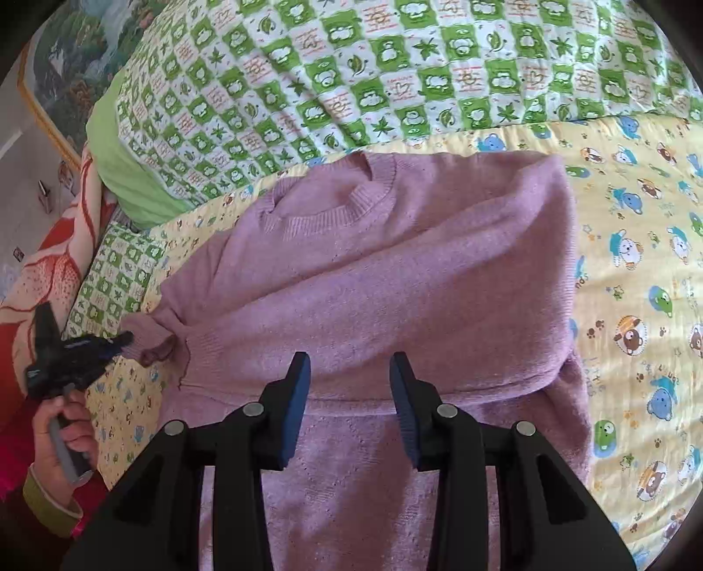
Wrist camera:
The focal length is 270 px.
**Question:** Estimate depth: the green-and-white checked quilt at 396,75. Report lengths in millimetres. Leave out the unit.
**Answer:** 226

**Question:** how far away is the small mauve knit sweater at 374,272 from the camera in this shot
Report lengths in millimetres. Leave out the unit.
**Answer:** 214

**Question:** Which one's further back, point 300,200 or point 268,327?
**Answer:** point 300,200

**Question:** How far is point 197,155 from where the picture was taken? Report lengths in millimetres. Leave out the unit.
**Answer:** 364

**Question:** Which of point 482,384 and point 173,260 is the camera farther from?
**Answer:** point 173,260

